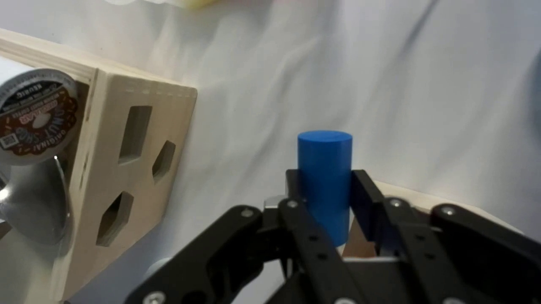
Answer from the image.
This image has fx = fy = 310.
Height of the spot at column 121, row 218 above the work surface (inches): 3.3
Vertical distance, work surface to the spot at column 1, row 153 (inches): 7.0
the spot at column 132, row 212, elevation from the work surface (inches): 3.1
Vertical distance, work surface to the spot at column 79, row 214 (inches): 5.7
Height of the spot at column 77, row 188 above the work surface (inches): 5.8
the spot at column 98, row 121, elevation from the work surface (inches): 5.8
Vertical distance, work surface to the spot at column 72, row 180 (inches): 5.8
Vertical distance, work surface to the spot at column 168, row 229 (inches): 0.0
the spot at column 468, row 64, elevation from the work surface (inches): 0.0
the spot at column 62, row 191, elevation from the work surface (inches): 5.8
